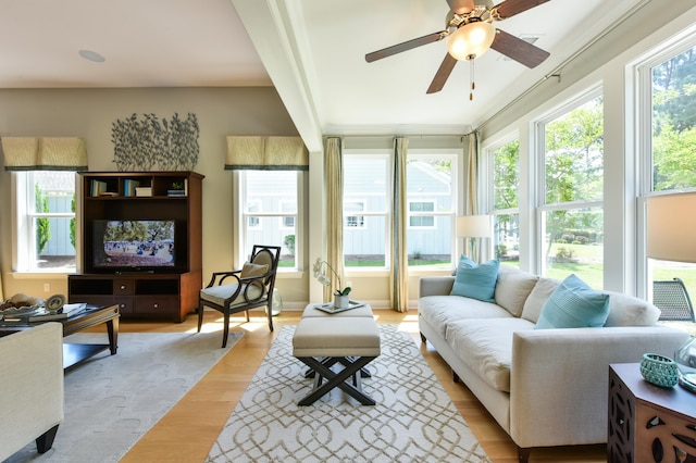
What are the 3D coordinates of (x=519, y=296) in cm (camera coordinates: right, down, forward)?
(147, 55, 244)

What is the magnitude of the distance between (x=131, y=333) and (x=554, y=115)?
5015mm

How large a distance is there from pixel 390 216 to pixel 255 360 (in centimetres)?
257

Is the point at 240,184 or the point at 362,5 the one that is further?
the point at 240,184

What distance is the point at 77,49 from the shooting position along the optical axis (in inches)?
120

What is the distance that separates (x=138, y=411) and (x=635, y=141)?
377cm

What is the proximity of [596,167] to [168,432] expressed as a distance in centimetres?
356

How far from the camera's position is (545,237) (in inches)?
115

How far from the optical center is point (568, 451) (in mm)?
1515

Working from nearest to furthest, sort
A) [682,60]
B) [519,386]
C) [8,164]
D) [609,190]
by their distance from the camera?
[519,386] → [682,60] → [609,190] → [8,164]

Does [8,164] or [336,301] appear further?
[8,164]

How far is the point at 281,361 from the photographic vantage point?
2545mm

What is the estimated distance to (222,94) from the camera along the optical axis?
13.1ft

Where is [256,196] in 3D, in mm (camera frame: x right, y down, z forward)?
(-1345, -517, 4176)

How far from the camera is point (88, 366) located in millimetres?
2443

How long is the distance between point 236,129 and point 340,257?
7.62ft

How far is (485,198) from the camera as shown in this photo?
404 centimetres

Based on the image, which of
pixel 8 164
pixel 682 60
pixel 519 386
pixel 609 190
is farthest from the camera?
pixel 8 164

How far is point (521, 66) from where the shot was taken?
2705 millimetres

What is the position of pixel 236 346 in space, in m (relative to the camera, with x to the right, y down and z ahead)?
(-1.13, 1.16, 2.88)

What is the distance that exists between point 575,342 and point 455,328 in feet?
2.65

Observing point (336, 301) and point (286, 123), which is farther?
point (286, 123)

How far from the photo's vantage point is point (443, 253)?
14.4 ft
